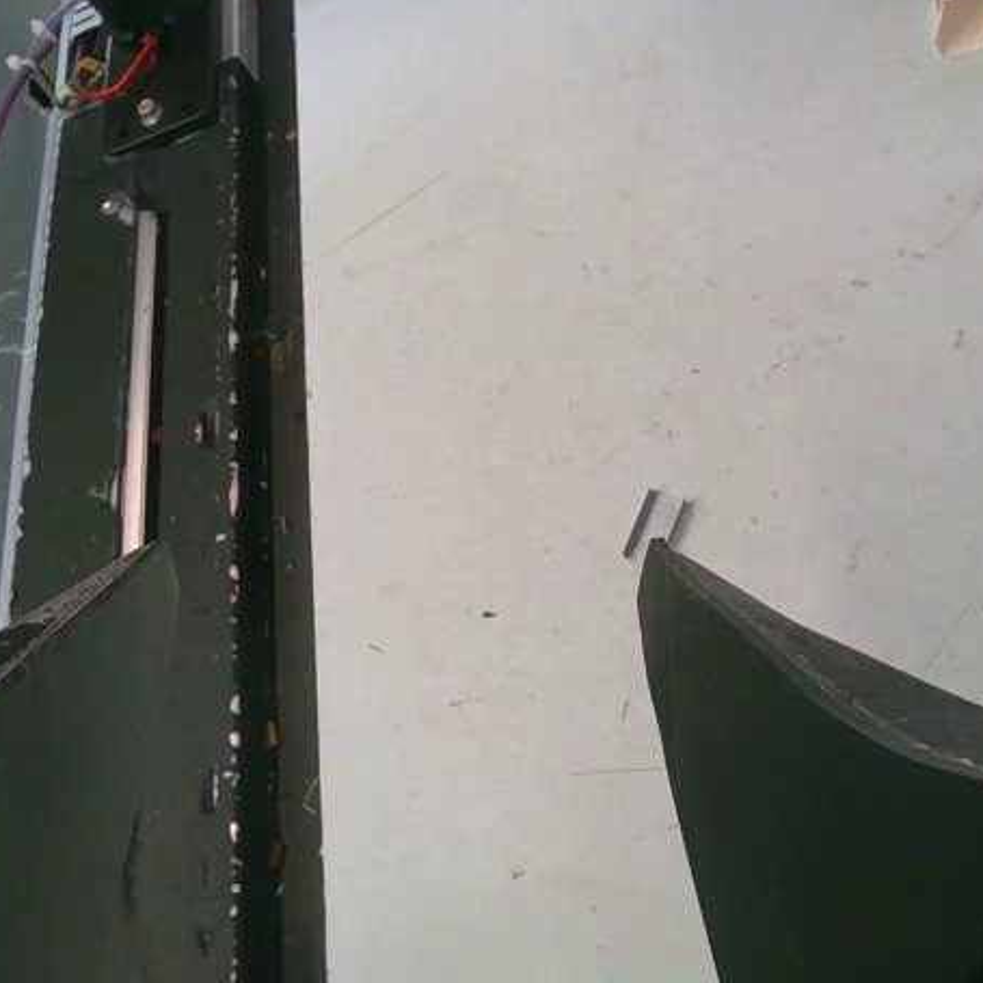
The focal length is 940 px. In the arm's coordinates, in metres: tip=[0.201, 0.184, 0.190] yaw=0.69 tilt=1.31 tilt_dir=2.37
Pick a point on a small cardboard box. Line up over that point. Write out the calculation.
Small cardboard box: at (968, 33)
Going straight down, the gripper lands at: (619, 717)
Error right in the image ≈ 0.147 m
Error up in the image ≈ 0.228 m
Image right, in the arm's axes = (cos(yaw), sin(yaw)) = (cos(0.69), sin(0.69)) = (0.771, 0.637)
Image up, in the arm's axes = (-sin(yaw), cos(yaw)) = (-0.637, 0.771)
Move = error right × image right + error up × image up = 0.147 × (0.771, 0.637) + 0.228 × (-0.637, 0.771) = (-0.032, 0.269) m
New position = tip + move = (0.201, 0.184) + (-0.032, 0.269) = (0.169, 0.453) m
Length of the move = √((-0.032)² + 0.269²) = 0.271 m
Lined up already (within 0.02 m)? 0.271 ≥ 0.02, so no
